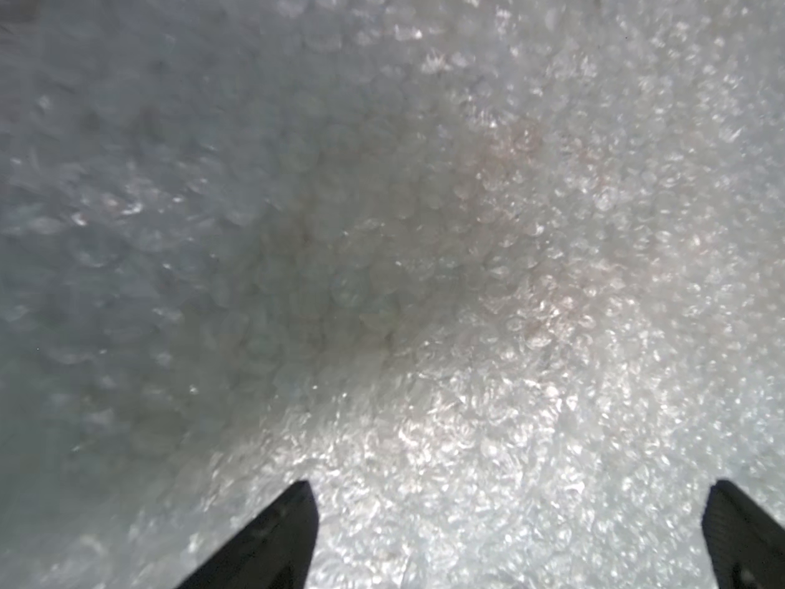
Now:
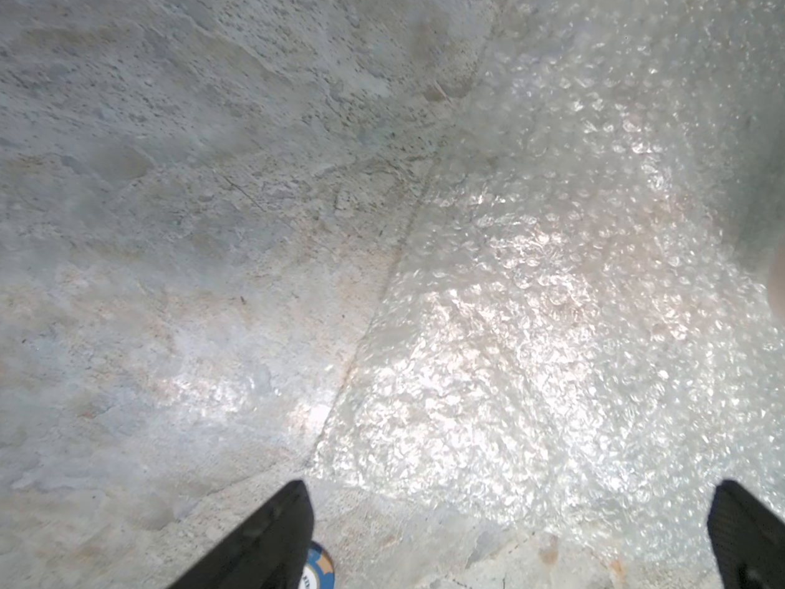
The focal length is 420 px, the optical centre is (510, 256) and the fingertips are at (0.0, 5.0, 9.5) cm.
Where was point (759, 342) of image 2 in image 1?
[678, 308]
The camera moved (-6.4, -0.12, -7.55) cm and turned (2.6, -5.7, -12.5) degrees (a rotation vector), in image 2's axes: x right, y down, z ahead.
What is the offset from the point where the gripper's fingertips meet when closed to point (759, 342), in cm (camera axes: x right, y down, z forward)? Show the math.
Same point in image 1: (678, 308)
Lens distortion: small
With the camera's turn undone = (678, 308) rotated by (-2.6, 5.7, 12.5) degrees = (712, 372)
Shift in x = 712 − 759 = -47 px
Pixels from centre = 712 − 510 = 202 px
Depth = (focal length × move right − pixels from centre × move ahead) / shift = (420 × (-6.4) − 202 × (-7.55)) / (-47) = (-2688 − (-1525.1)) / (-47) = -1162.9 / (-47) = 24.7 cm
Right of the camera ≈ 14.7 cm
Down from the camera ≈ 4.7 cm
Offset = (right, down, depth) − fingertips = (14.7, 4.7, 24.7) − (0.0, 5.0, 9.5) = (14.7, -0.3, 15.2) cm
Between the fingers? no
